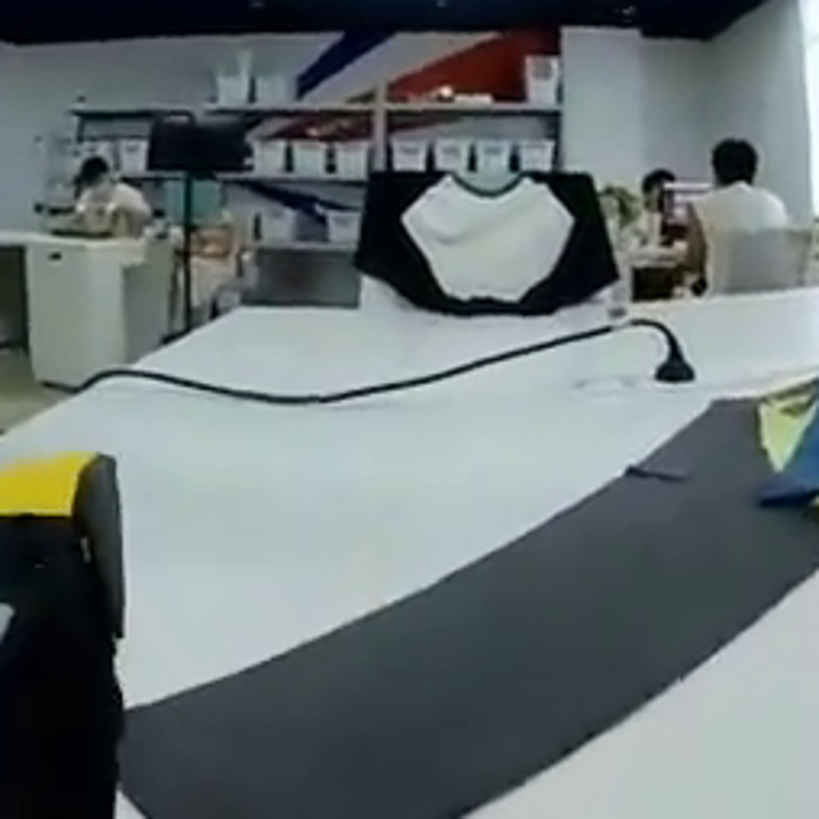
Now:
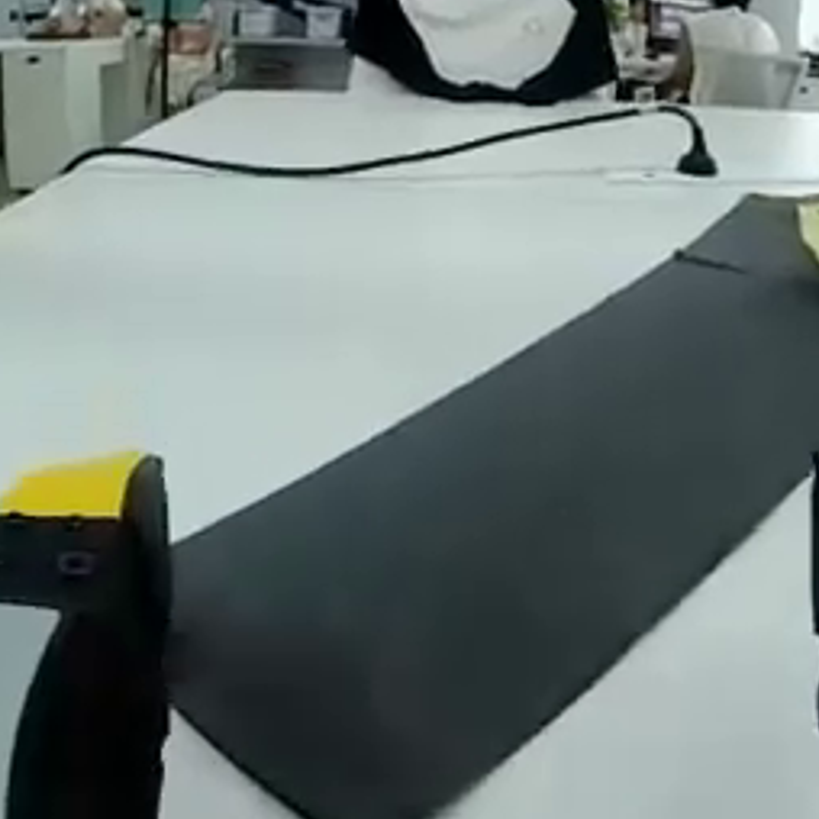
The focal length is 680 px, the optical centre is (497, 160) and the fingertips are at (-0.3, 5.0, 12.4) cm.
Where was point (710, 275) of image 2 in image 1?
[660, 488]
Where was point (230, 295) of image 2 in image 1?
[223, 515]
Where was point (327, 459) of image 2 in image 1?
[283, 651]
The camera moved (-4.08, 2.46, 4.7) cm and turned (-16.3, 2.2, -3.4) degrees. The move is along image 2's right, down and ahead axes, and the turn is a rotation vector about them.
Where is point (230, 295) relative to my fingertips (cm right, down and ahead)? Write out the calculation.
Same point in image 1: (223, 515)
Lens distortion: too large to triangulate
Depth ≈ 28.4 cm
Right of the camera ≈ -12.0 cm
Down from the camera ≈ 6.0 cm
From the fingertips = (right, down, depth) − fingertips = (-12.0, 6.0, 28.4) − (-0.3, 5.0, 12.4) = (-11.7, 1.0, 16.0) cm
Between the fingers? no
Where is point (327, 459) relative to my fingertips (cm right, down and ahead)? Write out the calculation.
Same point in image 1: (283, 651)
Lens distortion: too large to triangulate
Depth ≈ 17.6 cm
Right of the camera ≈ -4.8 cm
Down from the camera ≈ 8.5 cm
From the fingertips = (right, down, depth) − fingertips = (-4.8, 8.5, 17.6) − (-0.3, 5.0, 12.4) = (-4.5, 3.5, 5.2) cm
Between the fingers? no
